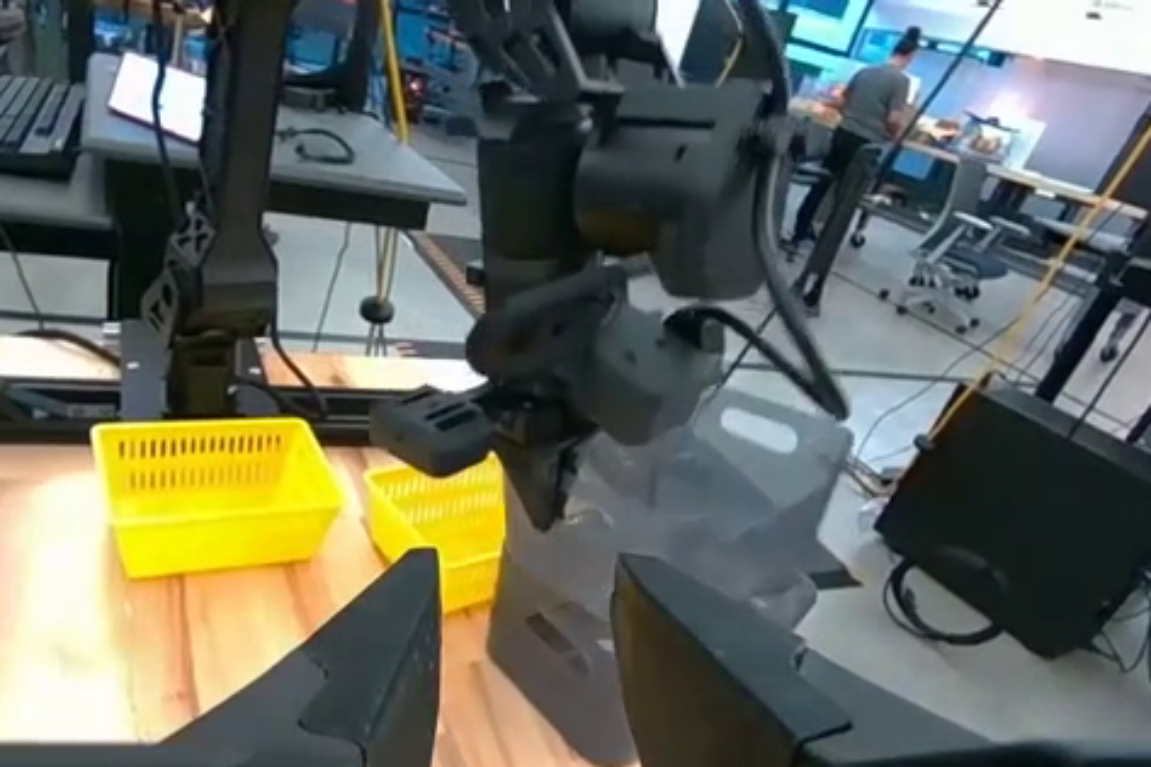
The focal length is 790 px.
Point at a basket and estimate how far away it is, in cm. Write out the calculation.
Pixel: (219, 486)
Endpoints: (107, 502), (337, 478)
Apparent size = sqrt((337 - 107)**2 + (502 - 478)**2) = 231 px
Real size ~ 16.3 cm
Depth = focal length * real size / apparent size = 790 * 16.3 / 231 = 55.7 cm
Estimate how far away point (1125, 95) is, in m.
4.594
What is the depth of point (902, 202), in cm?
588.2
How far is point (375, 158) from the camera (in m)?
1.075
